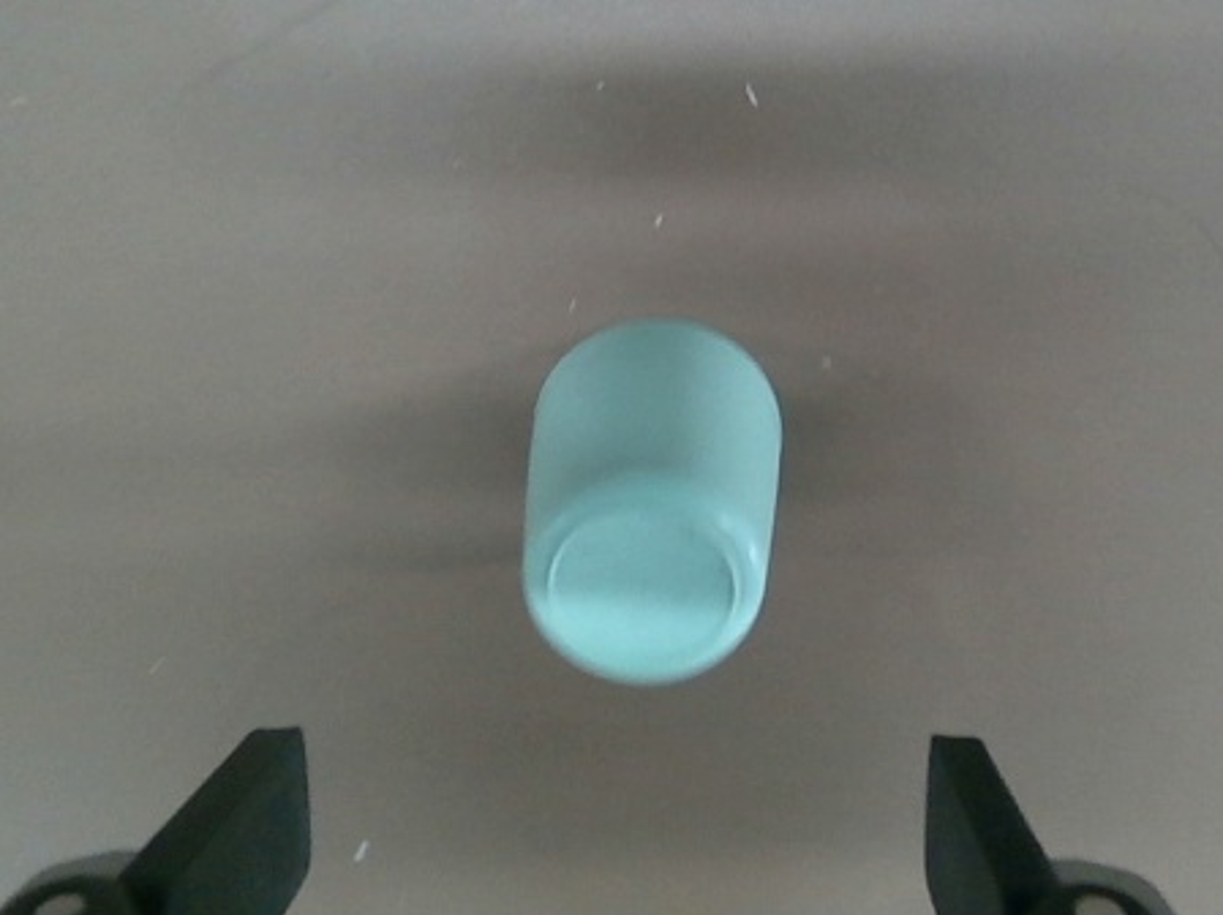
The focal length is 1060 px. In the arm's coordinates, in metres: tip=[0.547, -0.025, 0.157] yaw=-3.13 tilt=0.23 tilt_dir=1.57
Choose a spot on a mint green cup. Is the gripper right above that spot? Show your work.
Mint green cup: pixel (652, 502)
Spot straight below the gripper: (646, 534)
Error right in the picture ≈ 0.001 m
Error up in the picture ≈ 0.007 m
Picture right, in the arm's axes = (cos(yaw), sin(yaw)) = (cos(-3.13), sin(-3.13)) = (-1.000, -0.012)
Picture up, in the arm's axes = (-sin(yaw), cos(yaw)) = (0.012, -1.000)
Move = error right * picture right + error up * picture up = 0.001 * (-1.000, -0.012) + 0.007 * (0.012, -1.000) = (-0.001, -0.007) m
Target = tip + move = (0.547, -0.025) + (-0.001, -0.007) = (0.546, -0.032) m
Length of the move = sqrt((-0.001)^2 + (-0.007)^2) = 0.007 m
Lined up (within 0.02 m)? 0.007 < 0.02, so yes
